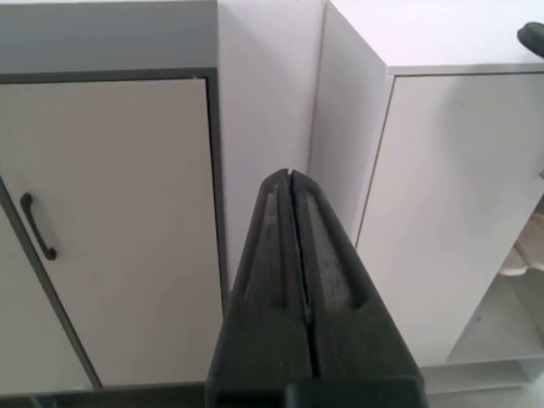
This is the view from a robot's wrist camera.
[request] So how far away from us is pixel 513,93 in this picture?
[A] 39.5 cm [B] 251.2 cm [C] 135.6 cm [D] 73.2 cm
[reply] A
[request] How much is the distance from pixel 513,93 to pixel 369,225?
[A] 19.8 cm [B] 12.5 cm
[reply] A
[request] Give the depth of pixel 214,307 relative to the camera.
[A] 102.2 cm [B] 56.8 cm [C] 31.6 cm [D] 183.7 cm
[reply] B
[request] Looking at this photo, what's the depth of pixel 369,225?
[A] 48.9 cm [B] 30.9 cm
[reply] A
[request] Tell me the distance between the camera and pixel 6,170.
[A] 39.4 cm [B] 18.4 cm [C] 26.9 cm
[reply] A
[request] Work out how much farther pixel 246,99 lies from the camera than pixel 379,198 does.
[A] 18.5 cm [B] 37.0 cm [C] 74.0 cm
[reply] A
[request] Quick one: depth of pixel 20,230?
[A] 44.2 cm [B] 29.0 cm [C] 67.3 cm [D] 19.1 cm
[reply] A
